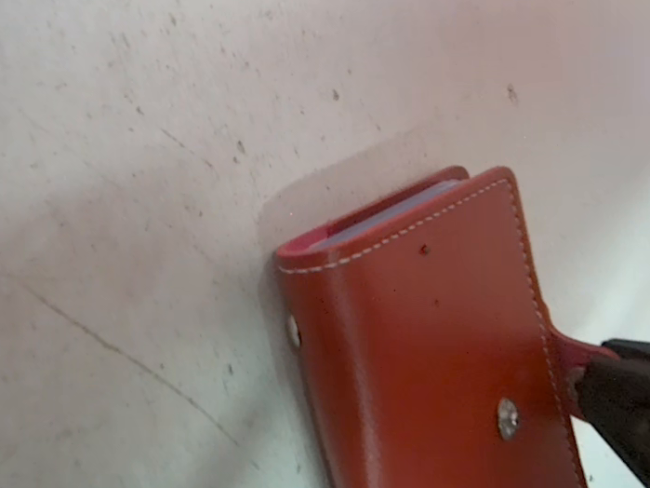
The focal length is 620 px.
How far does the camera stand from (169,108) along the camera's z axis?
116 millimetres

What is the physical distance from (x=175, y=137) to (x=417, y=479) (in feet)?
0.270

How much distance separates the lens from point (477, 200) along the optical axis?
0.150m

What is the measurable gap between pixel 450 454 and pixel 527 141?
4.72 inches

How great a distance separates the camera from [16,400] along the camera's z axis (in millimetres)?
94

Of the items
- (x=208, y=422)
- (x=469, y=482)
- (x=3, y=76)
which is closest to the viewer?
(x=3, y=76)

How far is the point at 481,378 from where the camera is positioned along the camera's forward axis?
0.150 m

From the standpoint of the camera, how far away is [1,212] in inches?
3.66

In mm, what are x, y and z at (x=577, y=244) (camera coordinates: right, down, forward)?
(94, -1, 247)

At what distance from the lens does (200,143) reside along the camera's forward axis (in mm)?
121

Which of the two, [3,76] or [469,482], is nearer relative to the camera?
[3,76]

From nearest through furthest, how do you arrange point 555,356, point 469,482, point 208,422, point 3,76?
point 3,76, point 208,422, point 469,482, point 555,356

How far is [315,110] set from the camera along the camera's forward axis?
0.146 m

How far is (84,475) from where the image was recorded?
0.334 feet

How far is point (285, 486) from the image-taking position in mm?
134

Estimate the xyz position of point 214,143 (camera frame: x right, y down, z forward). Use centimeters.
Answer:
(-2.3, -1.9, 12.4)

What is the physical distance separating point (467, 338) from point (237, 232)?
0.058 meters

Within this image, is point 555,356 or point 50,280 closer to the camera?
point 50,280

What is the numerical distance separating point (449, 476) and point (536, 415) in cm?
3.3

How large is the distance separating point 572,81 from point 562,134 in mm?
26

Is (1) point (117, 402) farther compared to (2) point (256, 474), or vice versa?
(2) point (256, 474)

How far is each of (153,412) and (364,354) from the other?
4.2cm

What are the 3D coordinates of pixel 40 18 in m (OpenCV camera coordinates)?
(-0.048, -0.035, 0.098)
